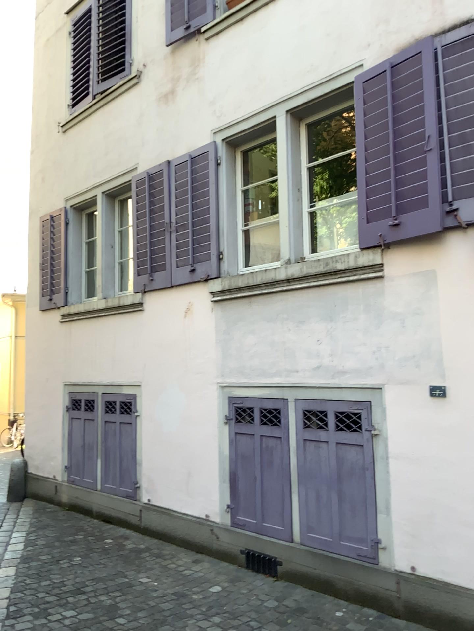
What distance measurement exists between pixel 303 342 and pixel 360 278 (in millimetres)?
709

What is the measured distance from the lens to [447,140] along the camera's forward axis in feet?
11.5

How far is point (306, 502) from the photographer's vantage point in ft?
13.8

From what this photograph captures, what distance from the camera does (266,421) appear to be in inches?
179

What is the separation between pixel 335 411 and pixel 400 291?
3.47 ft

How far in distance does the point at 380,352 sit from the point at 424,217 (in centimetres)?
100

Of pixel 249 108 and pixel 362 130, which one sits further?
pixel 249 108

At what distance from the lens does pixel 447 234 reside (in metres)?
3.51

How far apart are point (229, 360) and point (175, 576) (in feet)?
6.12

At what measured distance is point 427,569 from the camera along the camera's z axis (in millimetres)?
3467

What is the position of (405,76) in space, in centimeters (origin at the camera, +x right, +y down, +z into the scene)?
(116, -166, 366)

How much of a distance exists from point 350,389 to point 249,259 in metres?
1.55

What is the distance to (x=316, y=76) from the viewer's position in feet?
14.1

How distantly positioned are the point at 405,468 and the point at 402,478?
0.07 m

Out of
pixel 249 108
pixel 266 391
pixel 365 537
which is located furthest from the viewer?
pixel 249 108

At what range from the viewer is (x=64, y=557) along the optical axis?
4.71 m

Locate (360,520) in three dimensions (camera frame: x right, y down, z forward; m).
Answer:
(0.90, 1.52, 3.87)

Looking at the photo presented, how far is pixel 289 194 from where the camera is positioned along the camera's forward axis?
448 cm

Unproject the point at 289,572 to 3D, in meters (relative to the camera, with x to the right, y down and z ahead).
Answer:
(0.41, 2.08, 4.23)

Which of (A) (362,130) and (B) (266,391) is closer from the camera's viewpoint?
(A) (362,130)

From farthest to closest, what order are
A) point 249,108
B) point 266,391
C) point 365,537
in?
1. point 249,108
2. point 266,391
3. point 365,537

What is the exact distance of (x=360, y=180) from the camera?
394 centimetres
